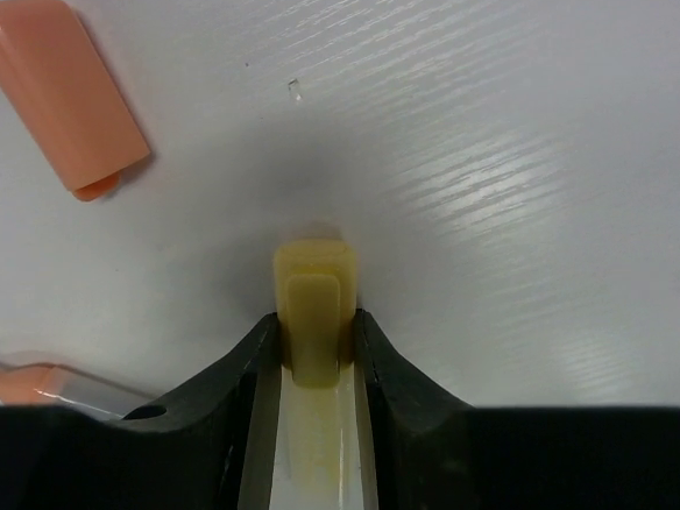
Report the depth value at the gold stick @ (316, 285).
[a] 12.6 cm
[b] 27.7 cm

a

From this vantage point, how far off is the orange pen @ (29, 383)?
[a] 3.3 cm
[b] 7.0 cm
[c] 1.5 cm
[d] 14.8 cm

d

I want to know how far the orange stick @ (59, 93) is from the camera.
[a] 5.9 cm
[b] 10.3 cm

b

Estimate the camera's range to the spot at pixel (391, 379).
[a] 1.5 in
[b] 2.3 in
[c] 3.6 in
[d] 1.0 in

c

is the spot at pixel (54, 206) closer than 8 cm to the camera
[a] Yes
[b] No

b

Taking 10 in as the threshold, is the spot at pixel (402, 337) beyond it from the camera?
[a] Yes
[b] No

b

